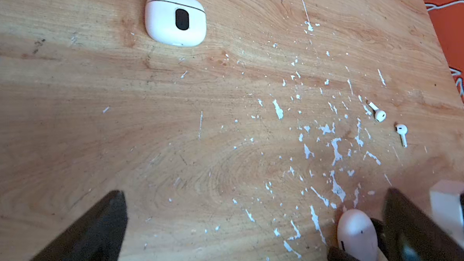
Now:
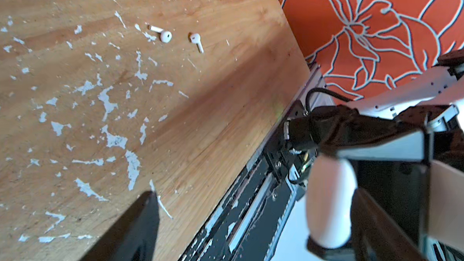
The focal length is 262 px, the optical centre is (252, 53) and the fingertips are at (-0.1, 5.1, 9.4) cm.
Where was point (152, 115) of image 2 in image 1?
[363, 184]
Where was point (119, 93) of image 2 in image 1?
[344, 147]
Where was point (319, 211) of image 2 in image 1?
out of view
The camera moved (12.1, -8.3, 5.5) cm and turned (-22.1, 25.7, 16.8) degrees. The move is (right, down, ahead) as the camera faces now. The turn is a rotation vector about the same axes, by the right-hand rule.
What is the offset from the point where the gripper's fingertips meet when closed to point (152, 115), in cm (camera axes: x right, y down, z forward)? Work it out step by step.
Same point in image 1: (363, 184)
Lens distortion: small
With the camera's turn undone = (363, 184) rotated by (22.1, -25.7, -16.8) degrees = (249, 53)
Disparity in x = 249 - 152 = 97 px
Pixels from centre = 249 - 252 = -3 px
Depth = (focal length * move right - pixels from centre * move ahead) / disparity = (262 * 12.1 - (-3) * 5.5) / 97 = (3170.2 - (-16.5)) / 97 = 3186.7 / 97 = 32.9 cm
Right of the camera: about -12.6 cm
Down from the camera: about 7.3 cm
From the fingertips = (right, down, depth) - fingertips = (-12.6, 7.3, 32.9) - (-0.1, 5.1, 9.4) = (-12.5, 2.2, 23.5) cm
Between the fingers? no
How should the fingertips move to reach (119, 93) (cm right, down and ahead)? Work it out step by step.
Same point in image 1: (344, 147)
Lens distortion: small
With the camera's turn undone = (344, 147) rotated by (22.1, -25.7, -16.8) degrees = (228, 29)
Disparity in x = 228 - 119 = 109 px
Pixels from centre = 228 - 252 = -24 px
Depth = (focal length * move right - pixels from centre * move ahead) / disparity = (262 * 12.1 - (-24) * 5.5) / 109 = (3170.2 - (-132)) / 109 = 3302.2 / 109 = 30.3 cm
Right of the camera: about -15.4 cm
Down from the camera: about 4.3 cm
From the fingertips = (right, down, depth) - fingertips = (-15.4, 4.3, 30.3) - (-0.1, 5.1, 9.4) = (-15.3, -0.8, 20.9) cm
Between the fingers? no
